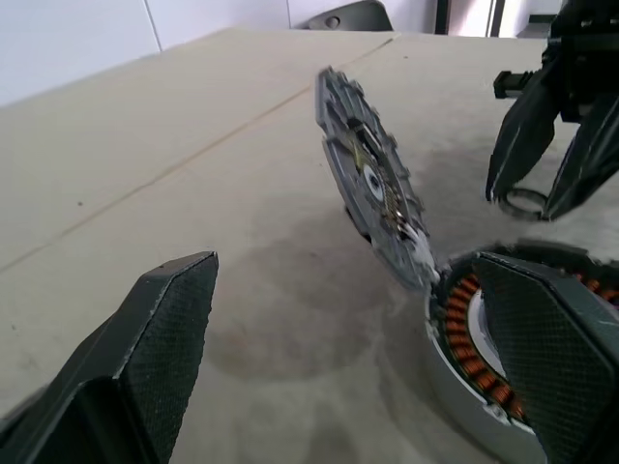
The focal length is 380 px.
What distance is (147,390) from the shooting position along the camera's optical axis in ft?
0.208

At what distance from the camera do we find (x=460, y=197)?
0.238 meters

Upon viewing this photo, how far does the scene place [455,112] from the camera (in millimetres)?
334

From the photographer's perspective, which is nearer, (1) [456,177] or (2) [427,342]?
(2) [427,342]

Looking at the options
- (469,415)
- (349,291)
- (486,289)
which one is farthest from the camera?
(349,291)

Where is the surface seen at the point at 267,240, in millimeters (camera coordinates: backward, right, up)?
(-229, -27, -4)

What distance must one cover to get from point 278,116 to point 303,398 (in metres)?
0.293

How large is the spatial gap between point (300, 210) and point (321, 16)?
2.778 feet

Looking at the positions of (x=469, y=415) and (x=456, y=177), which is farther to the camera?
(x=456, y=177)

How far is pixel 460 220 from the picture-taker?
0.220 meters

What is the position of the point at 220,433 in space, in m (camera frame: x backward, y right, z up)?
(-0.142, -0.035, -0.076)

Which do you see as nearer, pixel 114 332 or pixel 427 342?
pixel 114 332

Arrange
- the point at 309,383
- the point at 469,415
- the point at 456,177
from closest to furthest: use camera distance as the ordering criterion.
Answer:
the point at 469,415
the point at 309,383
the point at 456,177

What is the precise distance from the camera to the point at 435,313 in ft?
0.492

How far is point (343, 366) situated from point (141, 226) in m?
0.173

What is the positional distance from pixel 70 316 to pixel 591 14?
11.27 inches

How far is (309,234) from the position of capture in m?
0.228

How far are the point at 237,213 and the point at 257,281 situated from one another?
0.069 m

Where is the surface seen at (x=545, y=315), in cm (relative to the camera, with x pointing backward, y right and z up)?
(-7.3, 4.4, -1.6)

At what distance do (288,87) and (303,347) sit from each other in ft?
1.164

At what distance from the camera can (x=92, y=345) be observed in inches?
2.44

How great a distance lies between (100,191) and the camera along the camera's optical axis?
30.0 cm

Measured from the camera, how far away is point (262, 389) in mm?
155
